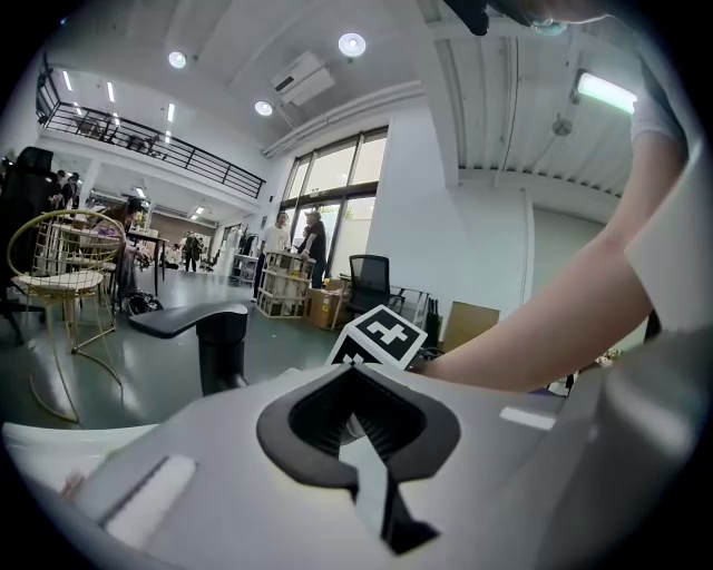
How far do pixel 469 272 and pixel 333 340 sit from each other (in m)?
1.884

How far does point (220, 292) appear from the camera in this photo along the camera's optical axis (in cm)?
255.8

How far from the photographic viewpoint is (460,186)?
6.530 feet

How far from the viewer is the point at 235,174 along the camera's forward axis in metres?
4.109

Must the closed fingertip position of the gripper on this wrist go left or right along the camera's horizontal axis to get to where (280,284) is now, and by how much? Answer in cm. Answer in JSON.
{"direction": "left", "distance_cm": 90.6}

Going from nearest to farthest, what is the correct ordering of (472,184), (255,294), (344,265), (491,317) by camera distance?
(491,317) < (472,184) < (255,294) < (344,265)

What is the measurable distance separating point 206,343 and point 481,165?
3003mm

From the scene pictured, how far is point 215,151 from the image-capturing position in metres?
3.376

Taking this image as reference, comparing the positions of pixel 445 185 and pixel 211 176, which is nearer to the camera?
pixel 445 185

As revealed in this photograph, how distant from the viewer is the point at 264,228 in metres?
4.419

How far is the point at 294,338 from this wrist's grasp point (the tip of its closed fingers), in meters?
1.677

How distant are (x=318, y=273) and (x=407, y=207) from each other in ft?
5.565

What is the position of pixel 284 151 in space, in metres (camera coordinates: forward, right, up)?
(4.495, -2.128, 4.232)

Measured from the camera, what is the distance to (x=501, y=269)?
1.680 metres

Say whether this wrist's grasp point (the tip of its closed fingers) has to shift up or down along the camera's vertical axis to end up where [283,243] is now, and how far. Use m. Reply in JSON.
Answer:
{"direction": "up", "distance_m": 0.688}

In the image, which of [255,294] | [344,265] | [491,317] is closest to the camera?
[491,317]

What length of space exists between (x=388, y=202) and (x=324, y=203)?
5.767ft

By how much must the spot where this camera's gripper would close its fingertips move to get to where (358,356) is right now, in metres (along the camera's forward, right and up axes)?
(0.035, -0.001, -0.015)

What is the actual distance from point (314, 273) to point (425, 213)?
1854mm

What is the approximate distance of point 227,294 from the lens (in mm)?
2570

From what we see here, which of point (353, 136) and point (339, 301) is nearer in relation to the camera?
point (339, 301)

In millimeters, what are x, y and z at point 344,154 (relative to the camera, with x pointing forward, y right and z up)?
(3651, -128, 3210)

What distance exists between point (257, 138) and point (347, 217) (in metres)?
4.537

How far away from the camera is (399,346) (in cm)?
14.6

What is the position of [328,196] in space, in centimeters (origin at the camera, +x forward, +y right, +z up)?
(362.7, -50.3, 196.1)

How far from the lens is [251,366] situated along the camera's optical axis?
952mm

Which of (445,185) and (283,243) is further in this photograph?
(283,243)
